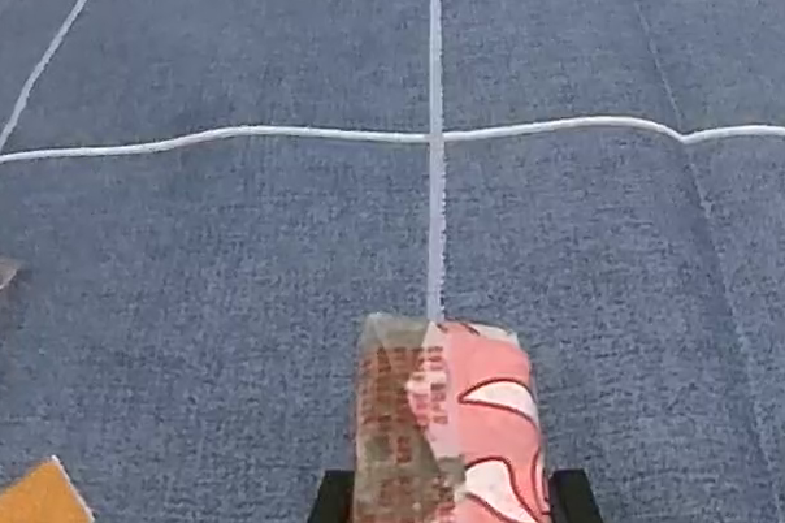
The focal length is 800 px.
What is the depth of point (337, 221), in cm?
17.3
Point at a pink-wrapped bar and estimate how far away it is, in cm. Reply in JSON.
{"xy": [454, 501], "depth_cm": 9.8}
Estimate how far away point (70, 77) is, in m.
0.219
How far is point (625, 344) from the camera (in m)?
0.150
